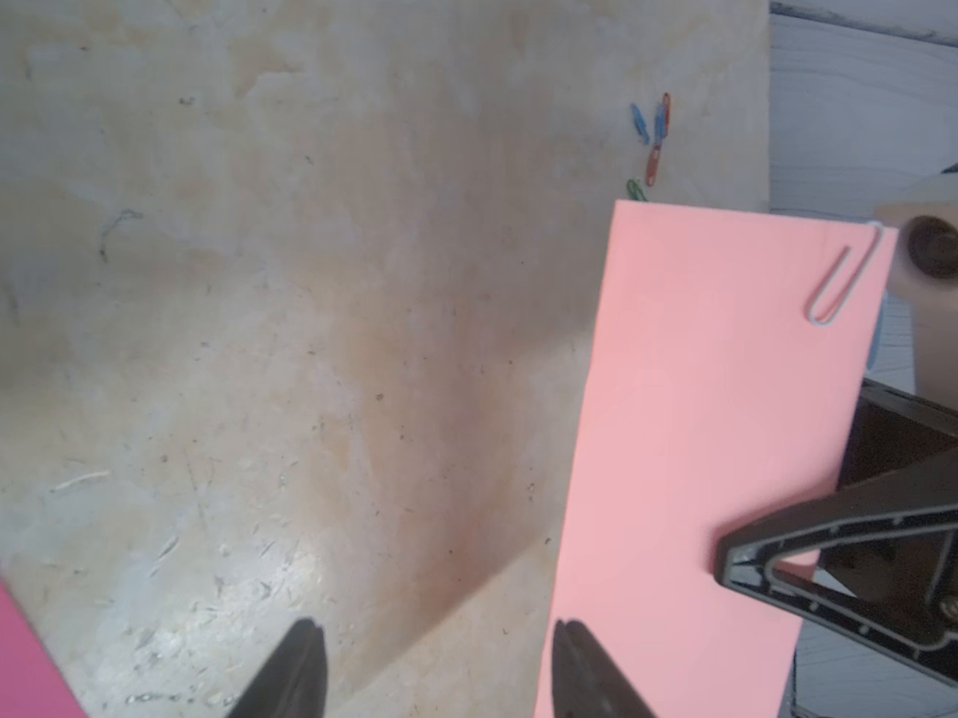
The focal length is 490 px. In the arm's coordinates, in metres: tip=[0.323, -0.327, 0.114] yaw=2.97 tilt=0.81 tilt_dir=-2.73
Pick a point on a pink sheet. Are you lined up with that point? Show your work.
Pink sheet: pixel (707, 426)
Going straight down, the gripper lands at: (243, 506)
Gap right in the picture: about 0.090 m
Gap up in the picture: about 0.030 m
Picture right, in the arm's axes = (cos(yaw), sin(yaw)) = (cos(2.97), sin(2.97)) = (-0.985, 0.171)
Picture up, in the arm's axes = (-sin(yaw), cos(yaw)) = (-0.171, -0.985)
Move = gap right * picture right + gap up * picture up = 0.090 * (-0.985, 0.171) + 0.030 * (-0.171, -0.985) = (-0.094, -0.014) m
Goal = tip + move = (0.323, -0.327) + (-0.094, -0.014) = (0.229, -0.341) m
Length of the move = sqrt((-0.094)^2 + (-0.014)^2) = 0.095 m
Lined up (within 0.02 m)? 0.095 >= 0.02, so no
